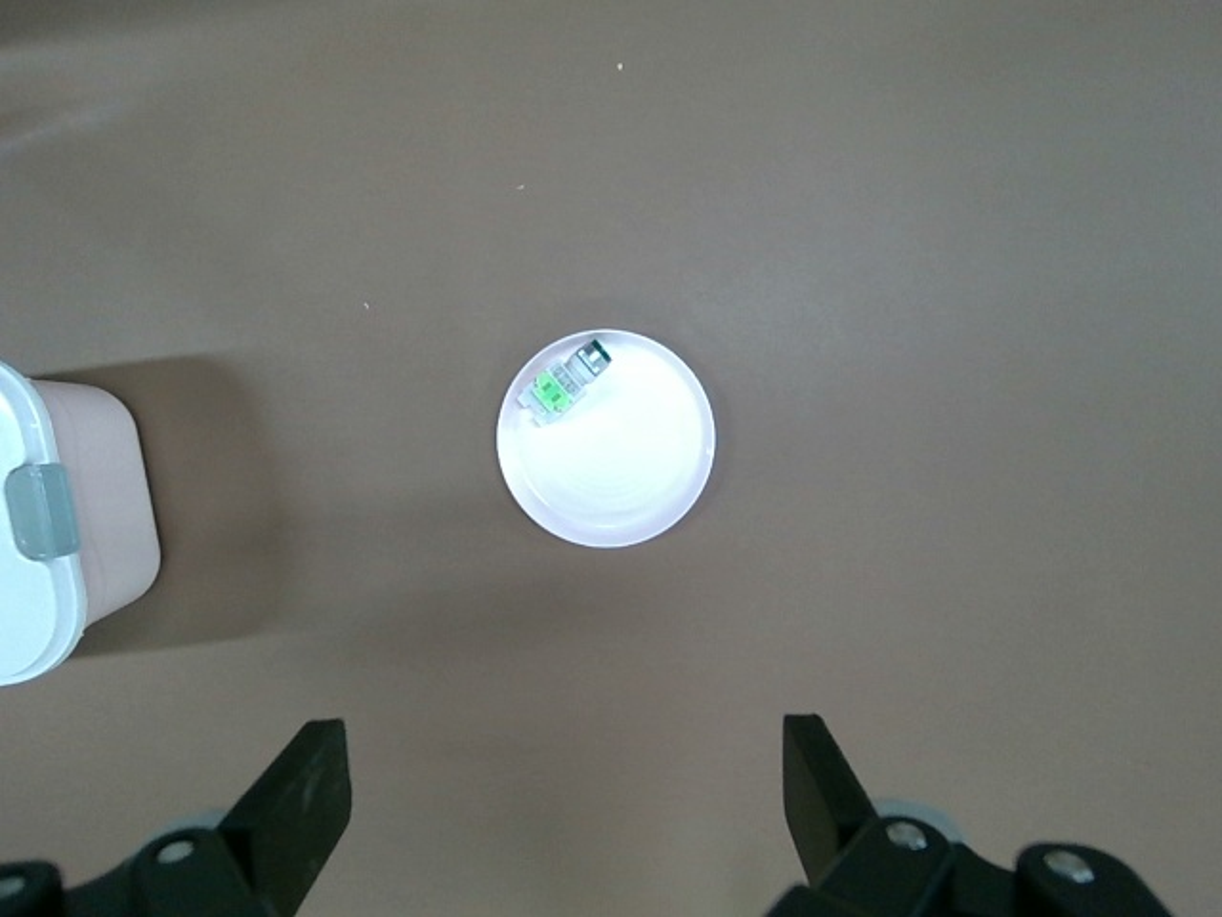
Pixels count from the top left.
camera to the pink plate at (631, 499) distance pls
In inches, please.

approximately 25.4 in

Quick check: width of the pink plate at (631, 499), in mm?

approximately 187 mm

